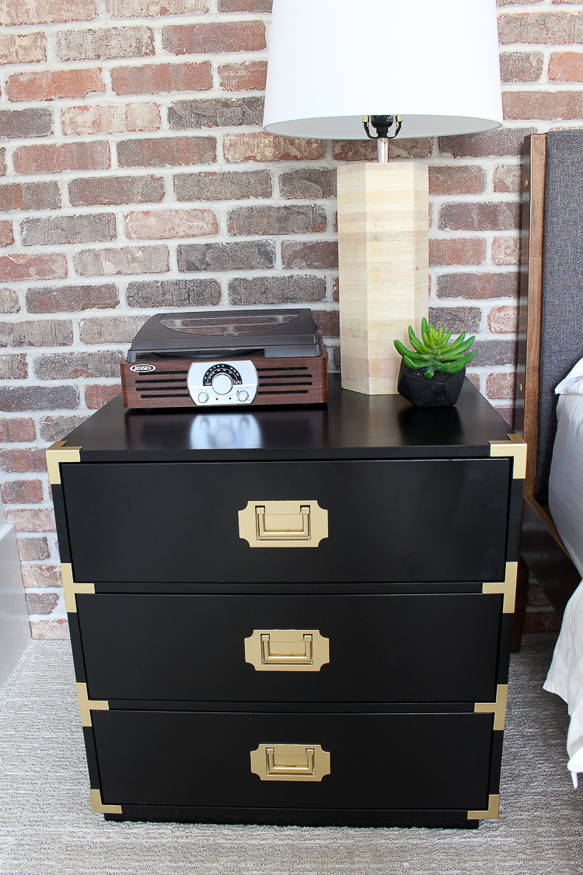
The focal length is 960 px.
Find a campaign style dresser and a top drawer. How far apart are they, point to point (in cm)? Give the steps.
Campaign style dresser: at (292, 609), depth: about 143.5 cm
Top drawer: at (350, 494), depth: about 137.9 cm
Gap across the image: about 19.4 cm
Depth gap = 143.5 - 137.9 = 5.6 cm
Total distance = sqrt(gap across the image^2 + depth gap^2) = sqrt(19.4^2 + 5.6^2) = 20.2 cm
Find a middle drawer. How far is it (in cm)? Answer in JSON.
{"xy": [311, 645], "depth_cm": 144.4}
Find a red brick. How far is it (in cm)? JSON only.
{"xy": [214, 37], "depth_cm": 170.8}
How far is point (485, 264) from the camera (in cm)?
179.5
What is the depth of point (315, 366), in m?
1.504
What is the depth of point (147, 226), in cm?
180.6
